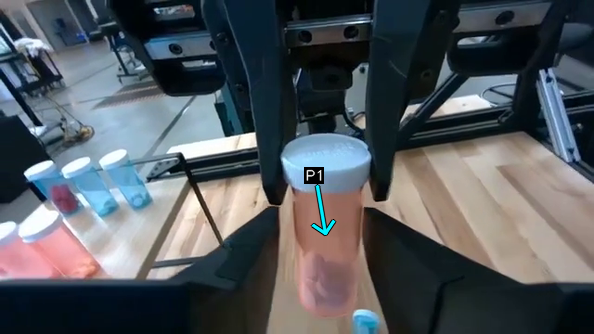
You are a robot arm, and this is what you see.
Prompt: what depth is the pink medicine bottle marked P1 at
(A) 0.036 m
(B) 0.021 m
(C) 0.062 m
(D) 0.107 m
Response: D

